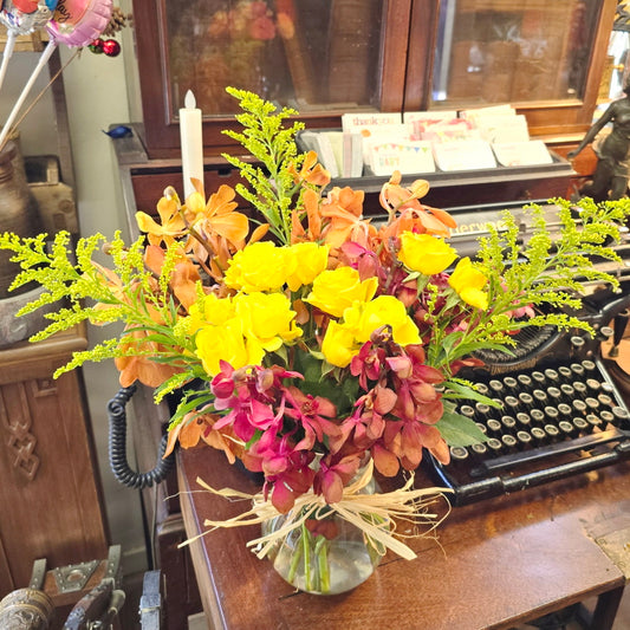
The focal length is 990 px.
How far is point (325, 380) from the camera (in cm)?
91.3
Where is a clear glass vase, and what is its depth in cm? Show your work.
Position in the image: (325, 551)
Endpoints: (267, 554), (383, 549)
Size in pixels = sqrt((383 - 267)**2 + (554 - 549)**2) = 116 px
Actual size ~ 12.1 cm
Distance = focal length * actual size / size in pixels = 990 * 12.1 / 116 = 103.3 cm
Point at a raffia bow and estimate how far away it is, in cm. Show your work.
Position in the image: (348, 507)
Endpoints: (180, 545), (447, 512)
Size in pixels = sqrt((447 - 180)**2 + (545 - 512)**2) = 269 px
Actual size ~ 26.8 cm
Distance = focal length * actual size / size in pixels = 990 * 26.8 / 269 = 98.6 cm
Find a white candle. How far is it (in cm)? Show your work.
Position in the image: (190, 143)
Endpoints: (187, 197), (189, 90)
Size in pixels = sqrt((189 - 187)**2 + (197 - 90)**2) = 107 px
Actual size ~ 11.8 cm
Distance = focal length * actual size / size in pixels = 990 * 11.8 / 107 = 109.2 cm
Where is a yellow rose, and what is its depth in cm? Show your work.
Position in the image: (381, 318)
Endpoints: (344, 313), (416, 326)
Size in pixels = sqrt((416 - 344)**2 + (326 - 313)**2) = 73 px
Actual size ~ 6.2 cm
Distance = focal length * actual size / size in pixels = 990 * 6.2 / 73 = 84.1 cm
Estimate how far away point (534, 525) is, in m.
1.154
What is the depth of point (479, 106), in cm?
146.9
